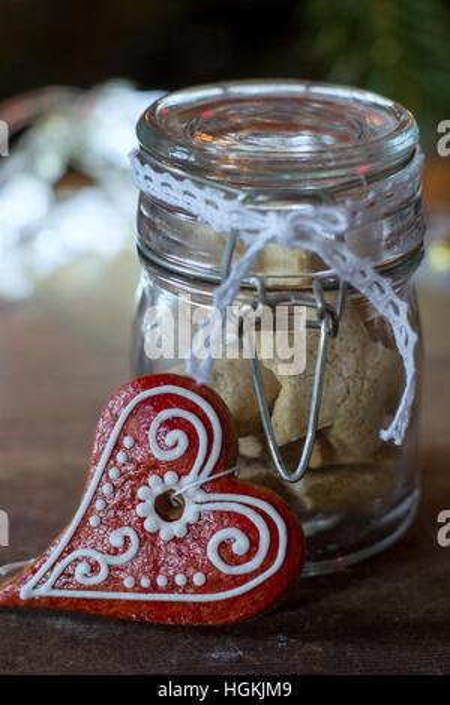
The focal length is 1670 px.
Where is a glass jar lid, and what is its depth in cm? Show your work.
Position in the image: (278, 135)
Edge pixels: (137, 129), (416, 138)
Size in the image = √((416 - 137)² + (138 - 129)²) = 279 px
Physical size ≈ 8.2 cm
Distance from the camera = focal length · physical size / size in the image = 1670 · 8.2 / 279 = 49.1 cm
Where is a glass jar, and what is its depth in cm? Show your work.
Position in the image: (363, 342)
Edge pixels: (246, 81), (354, 558)
Size in the image = √((354 - 246)² + (558 - 81)²) = 489 px
Physical size ≈ 14.1 cm
Distance from the camera = focal length · physical size / size in the image = 1670 · 14.1 / 489 = 48.2 cm
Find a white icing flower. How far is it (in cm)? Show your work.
Position in the image: (155, 515)
Edge pixels: (155, 476), (177, 537)
Size in the image = √((177 - 155)² + (537 - 476)²) = 65 px
Physical size ≈ 1.8 cm
Distance from the camera = focal length · physical size / size in the image = 1670 · 1.8 / 65 = 46.2 cm
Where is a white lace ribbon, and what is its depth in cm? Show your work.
Position in the image: (305, 237)
Edge pixels: (131, 153), (416, 336)
Size in the image = √((416 - 131)² + (336 - 153)²) = 339 px
Physical size ≈ 9.2 cm
Distance from the camera = focal length · physical size / size in the image = 1670 · 9.2 / 339 = 45.3 cm
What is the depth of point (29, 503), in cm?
53.8
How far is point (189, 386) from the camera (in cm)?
46.1
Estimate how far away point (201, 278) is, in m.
0.48
